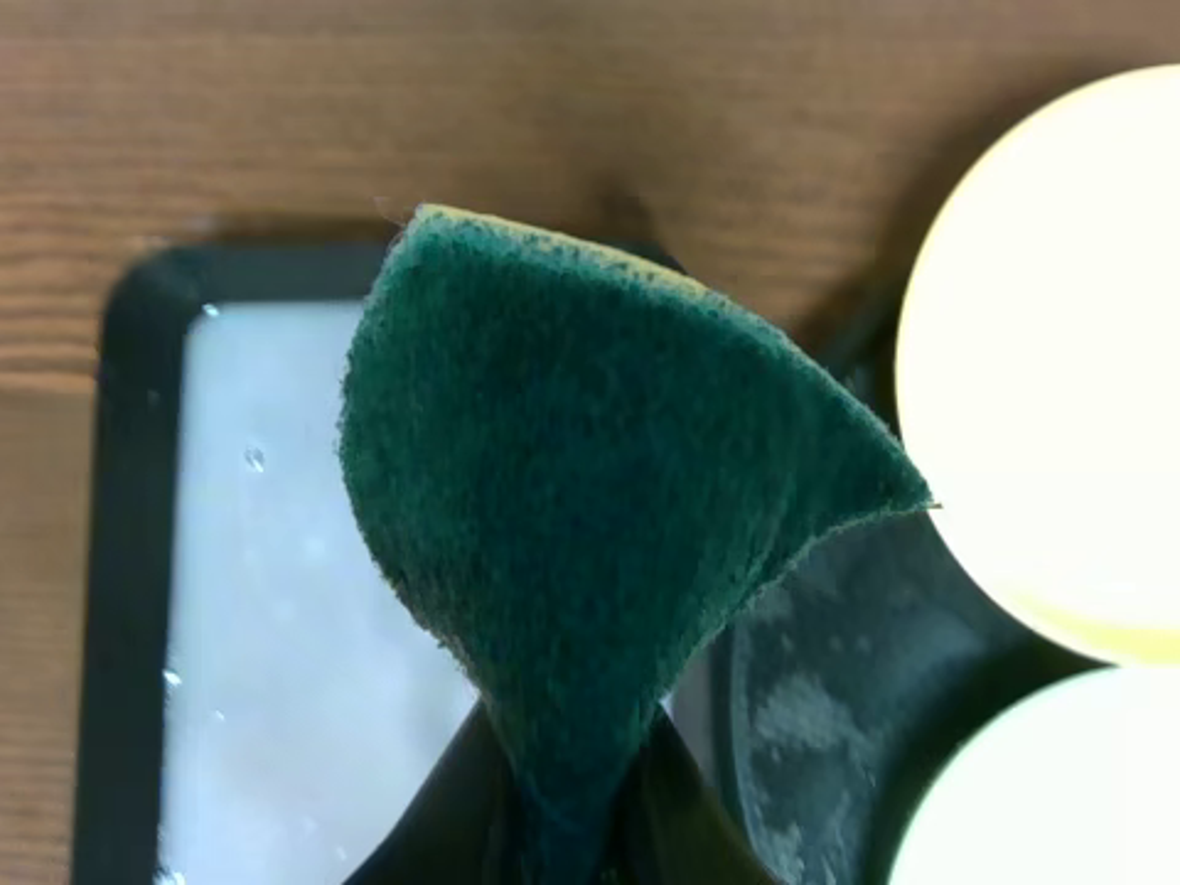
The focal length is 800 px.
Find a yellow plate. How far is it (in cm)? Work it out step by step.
Position in the image: (1119, 369)
Endpoints: (1122, 77), (1122, 662)
Size in the image = 662 − 77 = 585 px
Physical size ≈ 18.1 cm
Distance = focal length × physical size / size in the image = 800 × 18.1 / 585 = 24.8 cm
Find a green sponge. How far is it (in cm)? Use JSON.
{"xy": [605, 451], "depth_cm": 6.7}
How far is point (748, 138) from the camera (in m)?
0.292
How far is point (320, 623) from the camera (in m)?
0.273
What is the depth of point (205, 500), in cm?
27.8
